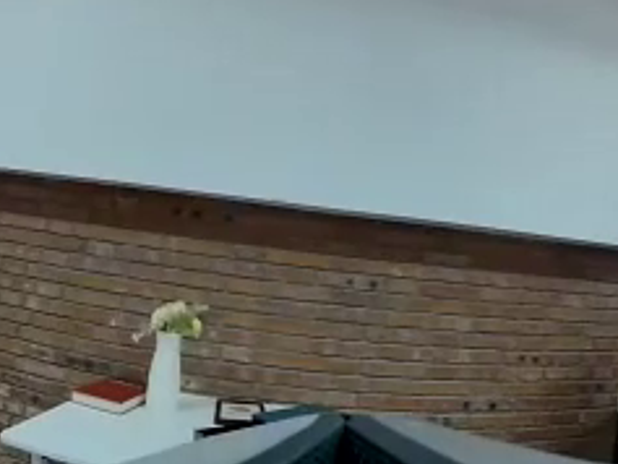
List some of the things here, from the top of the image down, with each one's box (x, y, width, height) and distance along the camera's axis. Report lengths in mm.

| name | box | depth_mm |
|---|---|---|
| white vase | [146, 331, 37, 83] | 1023 |
| red book | [70, 381, 76, 33] | 980 |

